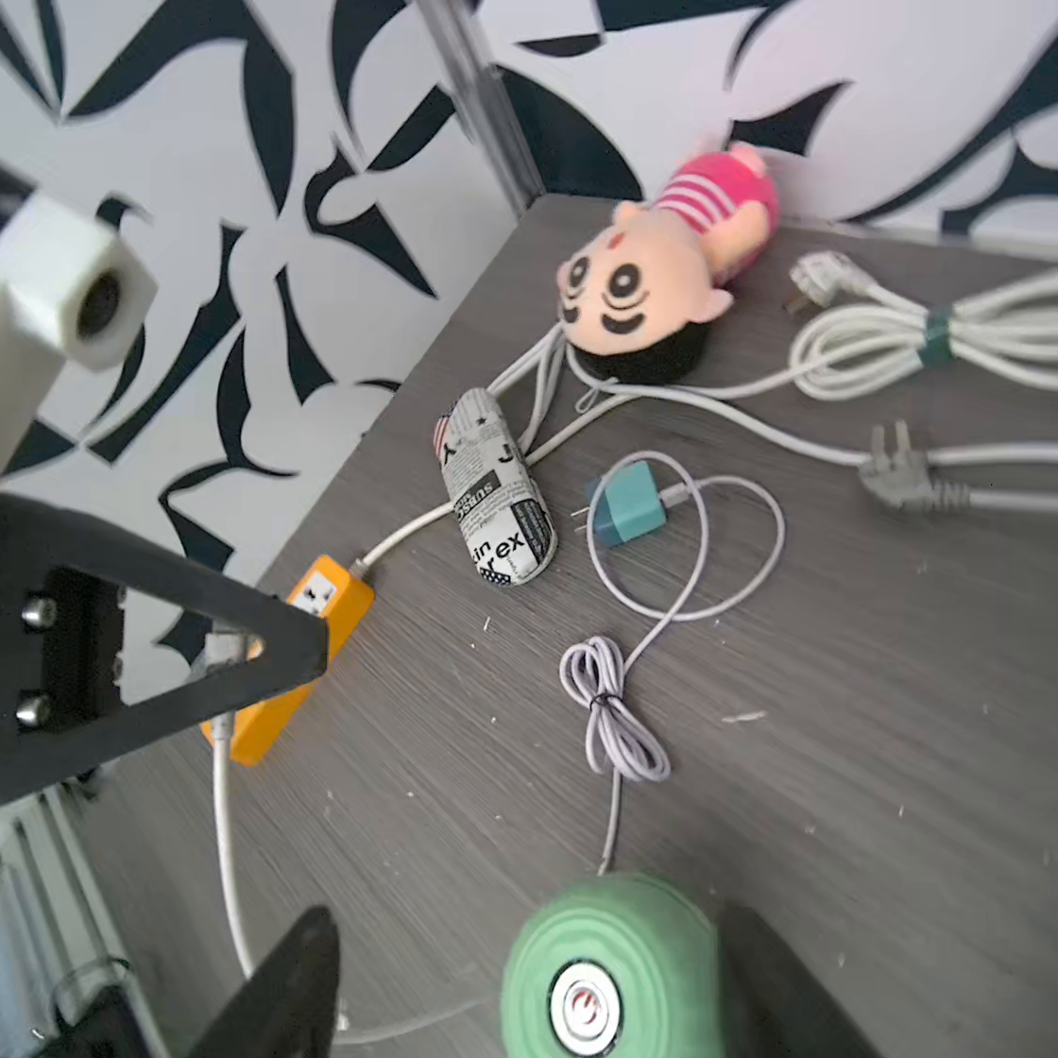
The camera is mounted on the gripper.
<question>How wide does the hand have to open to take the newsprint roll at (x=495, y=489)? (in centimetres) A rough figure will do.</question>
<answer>approx. 6 centimetres</answer>
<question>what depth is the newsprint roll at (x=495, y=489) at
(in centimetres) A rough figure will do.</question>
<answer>approx. 45 centimetres</answer>
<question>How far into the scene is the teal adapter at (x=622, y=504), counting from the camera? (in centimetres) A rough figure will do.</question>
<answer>approx. 42 centimetres</answer>
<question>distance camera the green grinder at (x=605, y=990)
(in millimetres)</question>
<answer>approx. 226 millimetres</answer>
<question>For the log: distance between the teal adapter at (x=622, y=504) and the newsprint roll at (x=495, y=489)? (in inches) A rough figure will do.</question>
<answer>approx. 4 inches</answer>
